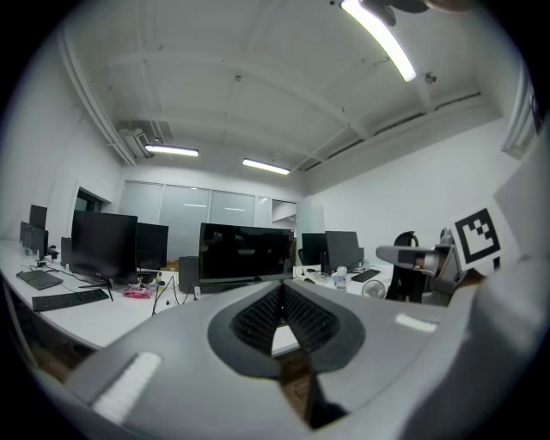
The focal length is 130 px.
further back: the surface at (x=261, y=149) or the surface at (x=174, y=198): the surface at (x=261, y=149)
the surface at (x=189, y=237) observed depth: 9 feet
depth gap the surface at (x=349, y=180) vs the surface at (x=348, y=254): 5 feet
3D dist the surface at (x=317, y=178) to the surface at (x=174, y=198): 13 feet
